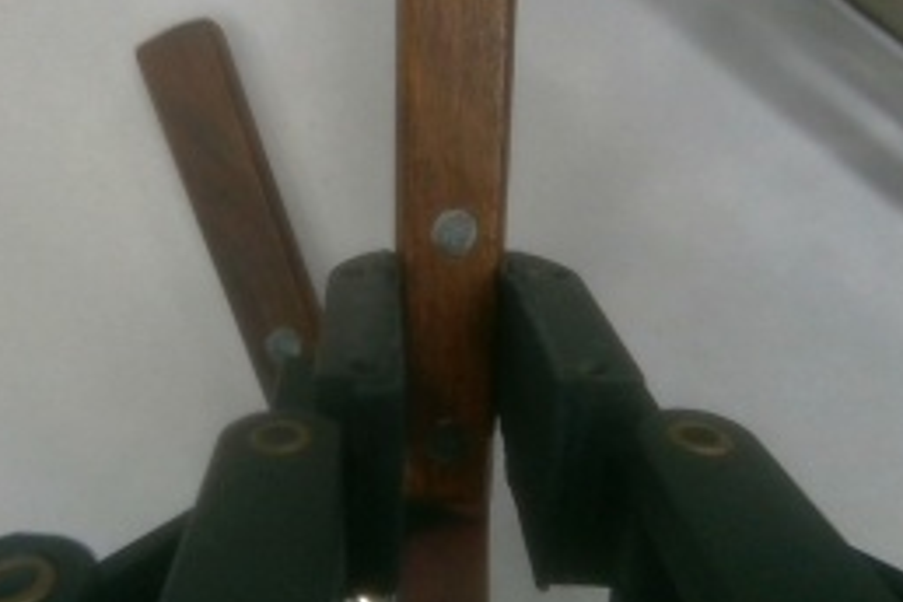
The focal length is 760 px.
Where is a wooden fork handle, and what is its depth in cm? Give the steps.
Pixel: (453, 106)
Edges: (400, 262), (498, 262)
Apparent span = 498 - 400 = 98 px
Real span ~ 1.1 cm
Depth = focal length * real span / apparent span = 760 * 1.1 / 98 = 8.5 cm
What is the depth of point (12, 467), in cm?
14.1
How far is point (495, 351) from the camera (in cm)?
8.7
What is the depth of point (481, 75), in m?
0.08
